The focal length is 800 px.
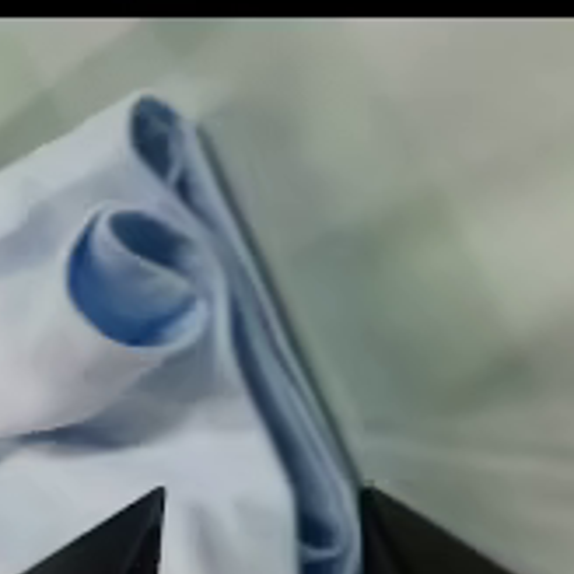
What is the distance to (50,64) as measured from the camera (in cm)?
19.6

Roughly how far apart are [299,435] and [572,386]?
63mm

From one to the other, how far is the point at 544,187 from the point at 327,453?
77 mm

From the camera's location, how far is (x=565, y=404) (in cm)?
14.1

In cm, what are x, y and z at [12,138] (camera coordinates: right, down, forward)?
(-7.3, -3.9, 21.5)

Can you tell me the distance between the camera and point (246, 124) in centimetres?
16.7

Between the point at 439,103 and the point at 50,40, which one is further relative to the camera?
the point at 50,40

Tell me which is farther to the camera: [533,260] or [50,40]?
[50,40]

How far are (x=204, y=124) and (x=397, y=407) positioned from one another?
72 millimetres

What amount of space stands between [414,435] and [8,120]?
13.4 cm

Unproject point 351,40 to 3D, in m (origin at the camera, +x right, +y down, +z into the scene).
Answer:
(0.011, -0.044, 0.147)

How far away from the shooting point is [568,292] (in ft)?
0.448

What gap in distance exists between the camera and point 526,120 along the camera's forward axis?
0.133 m

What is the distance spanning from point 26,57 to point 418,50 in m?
0.106

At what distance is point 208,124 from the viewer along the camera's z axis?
0.568 feet

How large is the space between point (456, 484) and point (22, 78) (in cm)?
14.3

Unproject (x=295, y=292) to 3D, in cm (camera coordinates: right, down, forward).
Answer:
(0.2, 0.1, 17.3)

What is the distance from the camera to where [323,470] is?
179 mm

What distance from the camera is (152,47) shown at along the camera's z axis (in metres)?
0.176

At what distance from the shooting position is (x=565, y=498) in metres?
0.146
